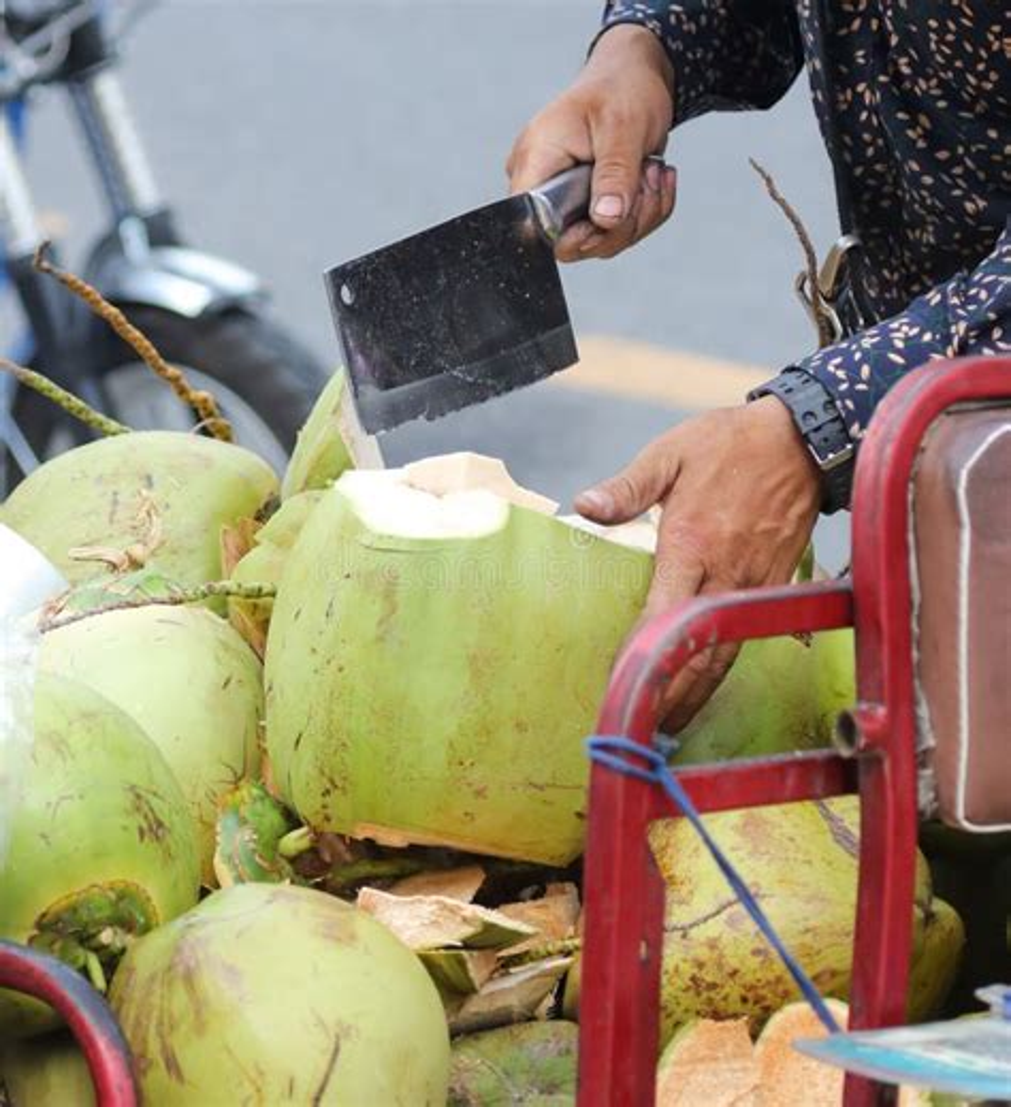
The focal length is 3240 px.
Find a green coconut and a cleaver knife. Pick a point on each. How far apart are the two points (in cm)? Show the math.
Green coconut: pixel (444, 666), depth ≈ 163.5 cm
Cleaver knife: pixel (459, 308), depth ≈ 179.6 cm
Gap in the image plane ≈ 19.3 cm
Depth gap = 179.6 - 163.5 = 16.1 cm
Total distance = sqrt(gap in the image plane^2 + depth gap^2) = sqrt(19.3^2 + 16.1^2) = 25.1 cm
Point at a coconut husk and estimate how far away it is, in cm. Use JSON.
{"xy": [442, 922], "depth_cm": 162.6}
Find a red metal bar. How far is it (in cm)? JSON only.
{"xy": [640, 805], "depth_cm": 134.0}
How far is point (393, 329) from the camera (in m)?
1.79
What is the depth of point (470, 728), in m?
1.64
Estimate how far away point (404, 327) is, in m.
1.79
